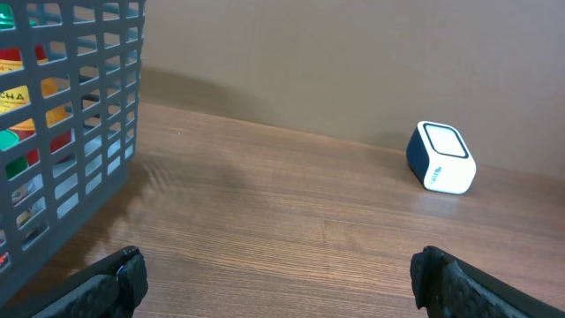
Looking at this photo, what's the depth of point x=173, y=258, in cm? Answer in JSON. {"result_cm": 29.2}
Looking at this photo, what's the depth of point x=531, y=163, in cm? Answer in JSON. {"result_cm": 66.2}
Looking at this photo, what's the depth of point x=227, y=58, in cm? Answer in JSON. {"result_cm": 56.3}
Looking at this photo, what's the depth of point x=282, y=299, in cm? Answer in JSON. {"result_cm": 27.5}
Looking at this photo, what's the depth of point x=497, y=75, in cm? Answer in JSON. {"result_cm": 56.0}
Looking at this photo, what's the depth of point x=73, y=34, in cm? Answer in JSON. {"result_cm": 20.2}
